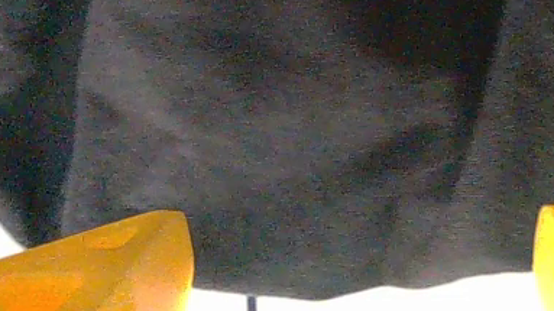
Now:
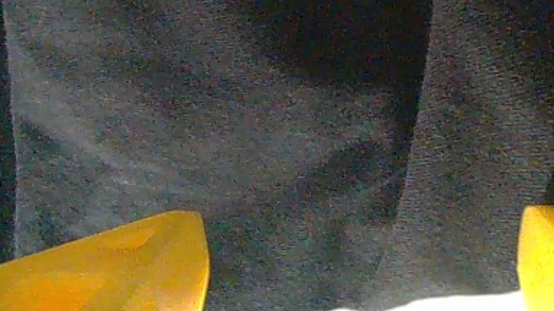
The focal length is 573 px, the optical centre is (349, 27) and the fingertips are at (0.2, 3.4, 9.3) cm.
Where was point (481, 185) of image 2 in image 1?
[546, 165]
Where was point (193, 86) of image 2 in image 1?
[271, 61]
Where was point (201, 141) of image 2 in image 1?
[271, 116]
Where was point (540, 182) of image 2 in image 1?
out of view
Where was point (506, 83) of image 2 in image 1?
out of view
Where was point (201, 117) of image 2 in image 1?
[275, 93]
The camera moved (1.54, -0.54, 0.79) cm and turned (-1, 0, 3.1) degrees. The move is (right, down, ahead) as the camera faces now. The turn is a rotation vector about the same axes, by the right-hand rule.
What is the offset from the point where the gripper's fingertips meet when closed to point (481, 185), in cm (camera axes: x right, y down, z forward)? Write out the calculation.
Same point in image 1: (546, 165)
Lens distortion: small
With the camera's turn undone = (546, 165) rotated by (1, 0, -3.1) degrees = (552, 144)
Shift in x = 552 − 481 = 71 px
Pixels from centre = 552 − 349 = 203 px
Depth = (focal length × move right − pixels from centre × move ahead) / shift = (573 × 1.54 − 203 × 0.79) / 71 = (882.42 − 160.37) / 71 = 722.05 / 71 = 10.2 cm
Right of the camera = (x − centre x) × depth / focal length = (481 − 349) × 10.2 / 573 = 2.3 cm
Down from the camera = (y − centre y) × depth / focal length = (185 − 27) × 10.2 / 573 = 2.8 cm
From the fingertips = (right, down, depth) − fingertips = (2.3, 2.8, 10.2) − (0.2, 3.4, 9.3) = (2.1, -0.6, 0.9) cm
Between the fingers? maybe
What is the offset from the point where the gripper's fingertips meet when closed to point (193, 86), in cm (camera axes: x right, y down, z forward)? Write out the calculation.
Same point in image 1: (271, 61)
Lens distortion: small
With the camera's turn undone = (271, 61) rotated by (1, 0, -3.1) degrees = (273, 55)
Shift in x = 273 − 193 = 80 px
Pixels from centre = 273 − 349 = -76 px
Depth = (focal length × move right − pixels from centre × move ahead) / shift = (573 × 1.54 − (-76) × 0.79) / 80 = (882.42 − (-60.04)) / 80 = 942.46 / 80 = 11.8 cm
Right of the camera = (x − centre x) × depth / focal length = (193 − 349) × 11.8 / 573 = -3.2 cm
Down from the camera = (y − centre y) × depth / focal length = (86 − 27) × 11.8 / 573 = 1.2 cm
From the fingertips = (right, down, depth) − fingertips = (-3.2, 1.2, 11.8) − (0.2, 3.4, 9.3) = (-3.4, -2.2, 2.5) cm
Between the fingers? no
